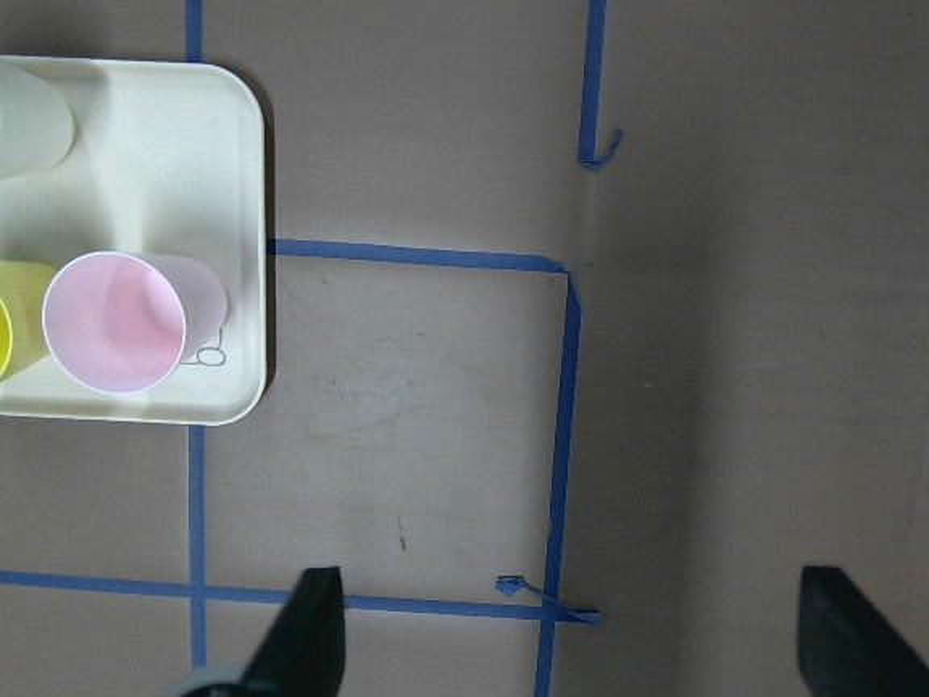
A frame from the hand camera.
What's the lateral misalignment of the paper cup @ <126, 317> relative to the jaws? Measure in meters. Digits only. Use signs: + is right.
-0.254
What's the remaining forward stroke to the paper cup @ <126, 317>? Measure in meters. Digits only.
0.297
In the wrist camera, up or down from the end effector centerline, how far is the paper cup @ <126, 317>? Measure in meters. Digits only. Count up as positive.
0.022
